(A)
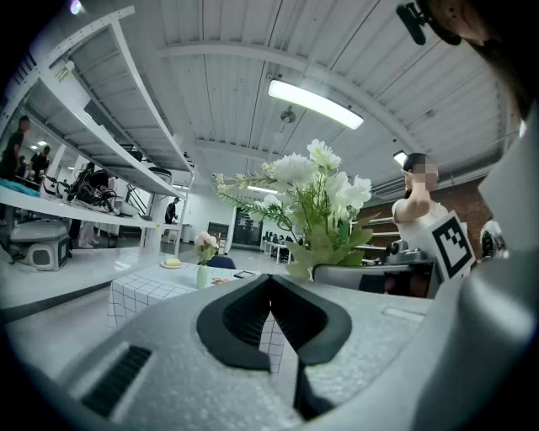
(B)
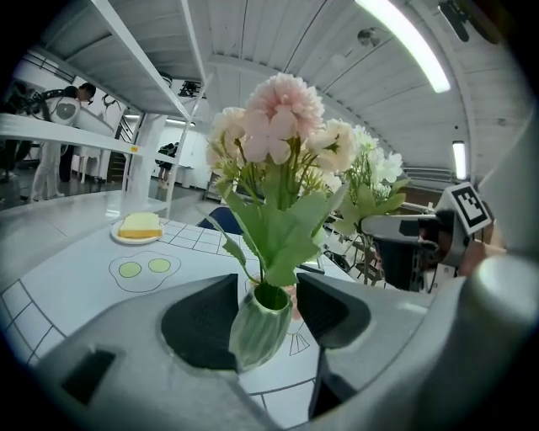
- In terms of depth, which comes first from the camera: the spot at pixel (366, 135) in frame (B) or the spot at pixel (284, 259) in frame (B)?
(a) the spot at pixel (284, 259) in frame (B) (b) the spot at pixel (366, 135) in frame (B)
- a
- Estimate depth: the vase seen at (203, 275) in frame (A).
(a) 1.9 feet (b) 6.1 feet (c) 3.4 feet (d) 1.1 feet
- a
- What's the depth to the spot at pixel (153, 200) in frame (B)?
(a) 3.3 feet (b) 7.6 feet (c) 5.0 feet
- a
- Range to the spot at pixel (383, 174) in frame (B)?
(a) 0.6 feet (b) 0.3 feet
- a
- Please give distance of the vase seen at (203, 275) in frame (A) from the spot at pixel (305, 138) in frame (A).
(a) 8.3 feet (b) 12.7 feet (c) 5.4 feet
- a
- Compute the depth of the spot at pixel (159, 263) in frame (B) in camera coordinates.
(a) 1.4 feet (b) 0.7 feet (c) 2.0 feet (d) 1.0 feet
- b
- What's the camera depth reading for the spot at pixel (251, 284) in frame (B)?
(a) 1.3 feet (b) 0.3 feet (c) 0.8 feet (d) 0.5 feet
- c
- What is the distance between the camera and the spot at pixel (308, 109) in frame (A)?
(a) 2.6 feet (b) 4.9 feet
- b
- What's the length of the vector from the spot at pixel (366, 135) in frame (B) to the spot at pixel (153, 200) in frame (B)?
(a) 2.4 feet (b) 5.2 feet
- b
